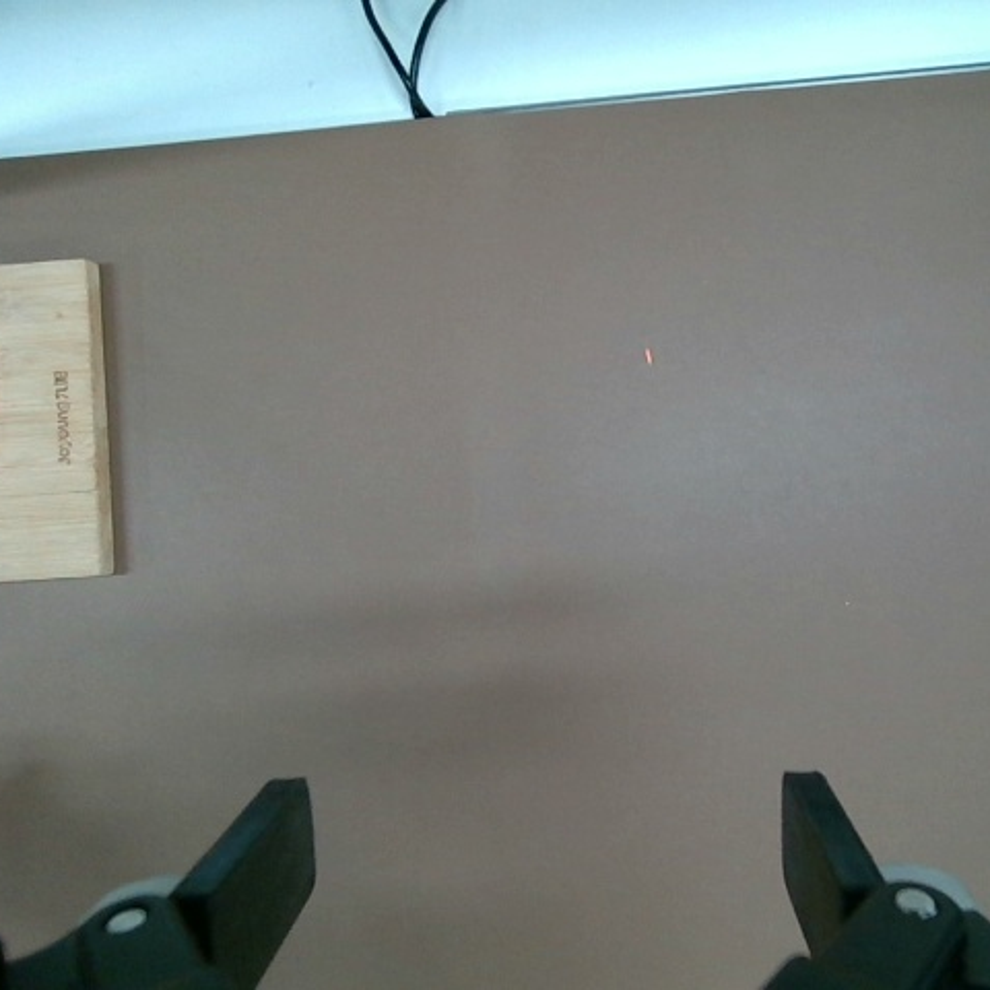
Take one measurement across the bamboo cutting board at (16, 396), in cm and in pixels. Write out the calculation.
Physical span ~ 23.4 cm
Edges: (10, 267), (25, 578)
Apparent span = sqrt((25 - 10)**2 + (578 - 267)**2) = 311 px
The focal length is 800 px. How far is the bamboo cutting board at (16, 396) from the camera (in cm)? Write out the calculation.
Depth = focal length * physical span / apparent span = 800 * 23.4 / 311 = 60.2 cm
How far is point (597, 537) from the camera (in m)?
0.59
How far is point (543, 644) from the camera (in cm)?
59.0
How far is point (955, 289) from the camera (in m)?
0.58
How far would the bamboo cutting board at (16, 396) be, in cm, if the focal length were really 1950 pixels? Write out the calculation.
Depth = focal length * physical span / apparent span = 1950 * 23.4 / 311 = 146.7 cm
